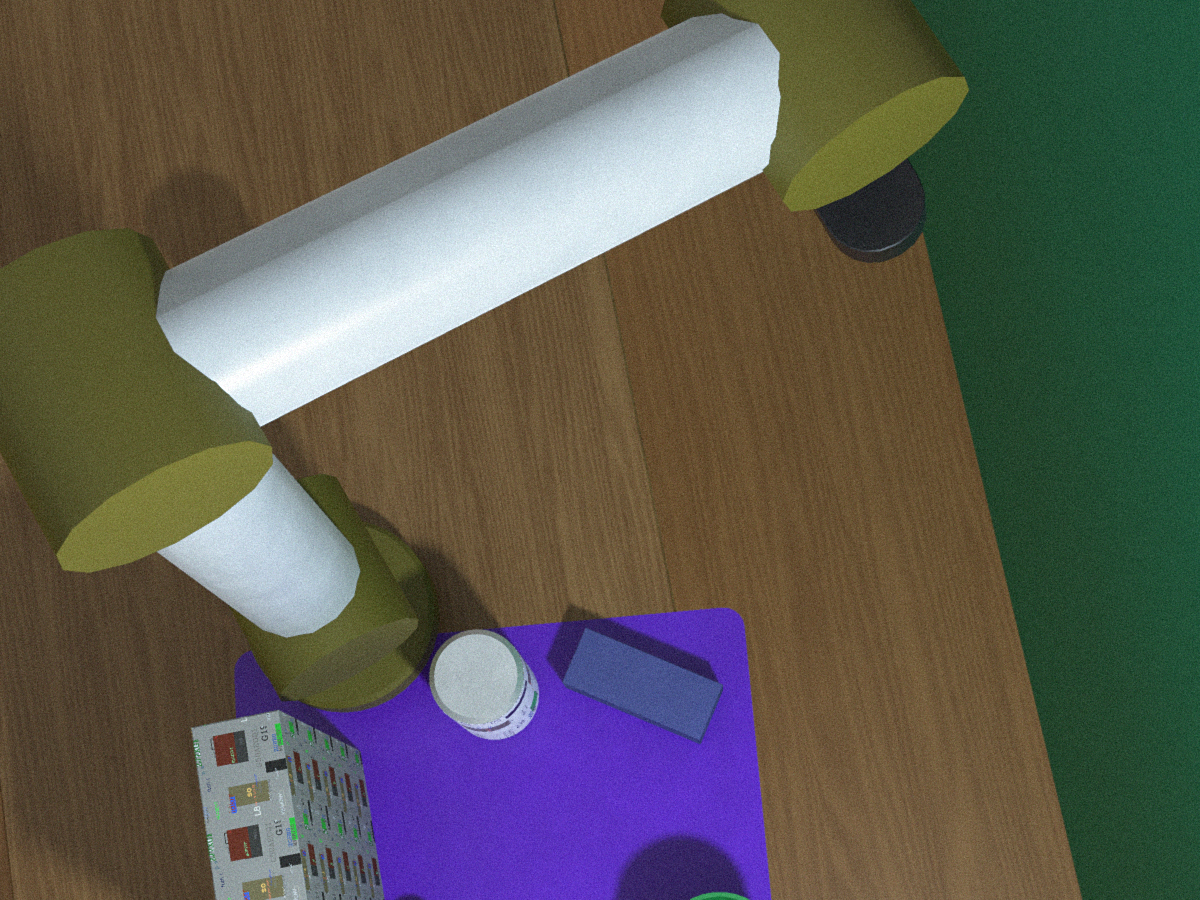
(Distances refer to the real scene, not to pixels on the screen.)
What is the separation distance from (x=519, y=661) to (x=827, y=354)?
966 mm

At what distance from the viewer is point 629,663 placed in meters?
1.512

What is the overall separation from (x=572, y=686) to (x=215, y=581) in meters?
0.406

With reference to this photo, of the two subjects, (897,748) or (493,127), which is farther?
(897,748)

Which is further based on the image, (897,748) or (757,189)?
(757,189)

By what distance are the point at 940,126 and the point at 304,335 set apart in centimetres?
35.1

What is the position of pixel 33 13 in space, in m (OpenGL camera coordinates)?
(-0.467, 0.360, -1.704)

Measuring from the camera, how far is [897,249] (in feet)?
3.862

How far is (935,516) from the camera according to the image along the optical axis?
7.427ft

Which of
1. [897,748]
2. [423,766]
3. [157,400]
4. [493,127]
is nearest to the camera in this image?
[157,400]

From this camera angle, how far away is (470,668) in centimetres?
143.3

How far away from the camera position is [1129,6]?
4.337ft

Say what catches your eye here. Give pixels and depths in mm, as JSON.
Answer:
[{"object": "block", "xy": [643, 685], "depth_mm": 1508}]

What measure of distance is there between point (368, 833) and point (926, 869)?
86.0cm

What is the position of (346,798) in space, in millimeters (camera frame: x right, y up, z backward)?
(-177, -243, -1445)

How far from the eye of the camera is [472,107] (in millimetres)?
1660

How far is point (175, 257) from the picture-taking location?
164.7cm

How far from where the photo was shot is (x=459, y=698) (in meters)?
1.428
